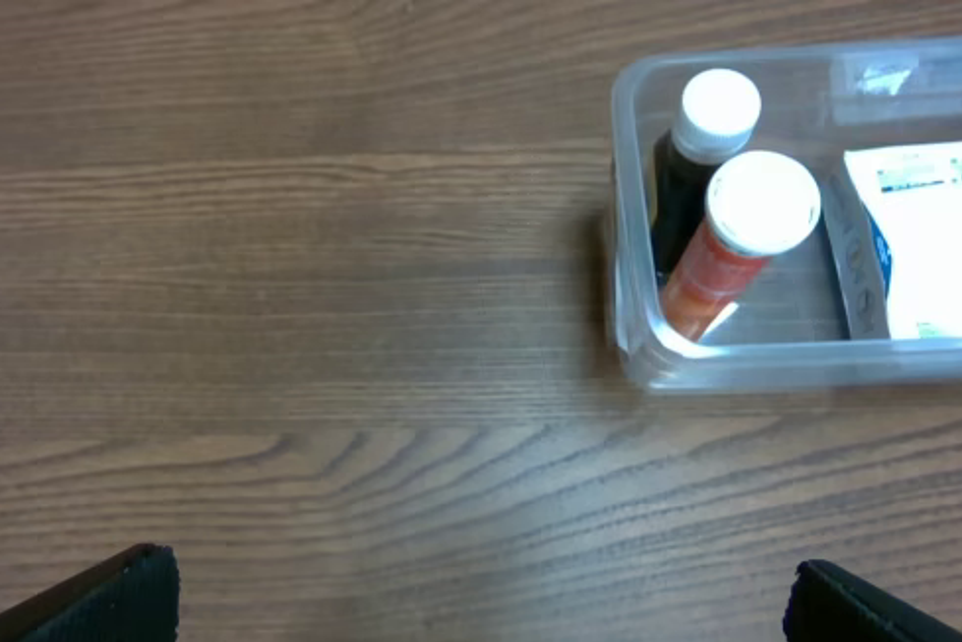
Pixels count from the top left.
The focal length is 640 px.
the container located at (874, 95) depth (from camera) - 0.277 metres
shift to point the gripper at the container located at (874, 95) - right 0.172 metres, up 0.053 metres
